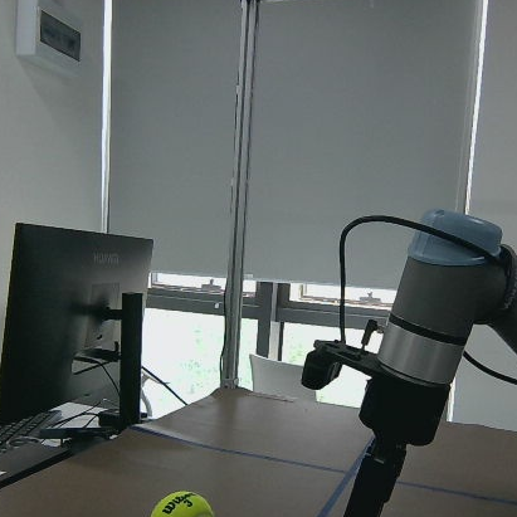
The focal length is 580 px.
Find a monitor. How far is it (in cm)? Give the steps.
Location: (72, 276)
Edge pixels: (66, 401), (84, 231)
Apparent span = sqrt((84 - 66)^2 + (401 - 231)^2) = 171 px
True span ≈ 30.9 cm
Depth = focal length * true span / apparent span = 580 * 30.9 / 171 = 104.8 cm
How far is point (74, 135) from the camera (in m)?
2.674
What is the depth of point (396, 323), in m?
0.547
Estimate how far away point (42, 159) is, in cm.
248.5
